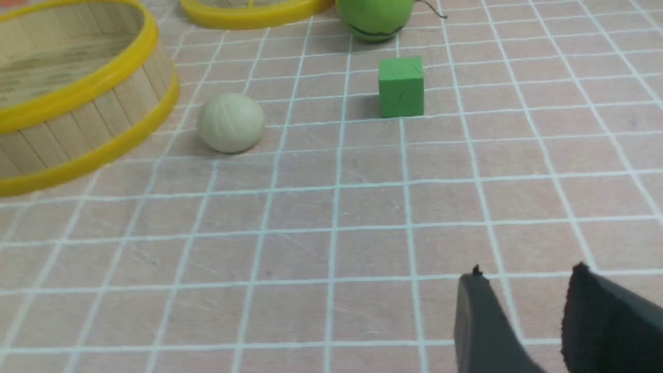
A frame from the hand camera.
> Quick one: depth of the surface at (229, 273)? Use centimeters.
29.2
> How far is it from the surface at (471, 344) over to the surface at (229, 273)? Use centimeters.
22.7
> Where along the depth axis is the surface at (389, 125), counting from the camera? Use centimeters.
37.9
